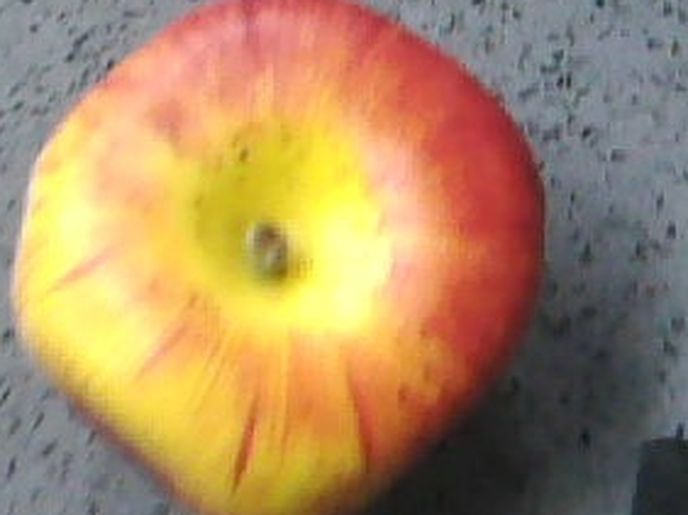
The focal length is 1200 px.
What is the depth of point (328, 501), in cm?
15.5
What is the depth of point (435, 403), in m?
0.154
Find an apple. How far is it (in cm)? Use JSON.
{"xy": [279, 269], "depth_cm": 15.4}
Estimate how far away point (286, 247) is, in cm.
15.5
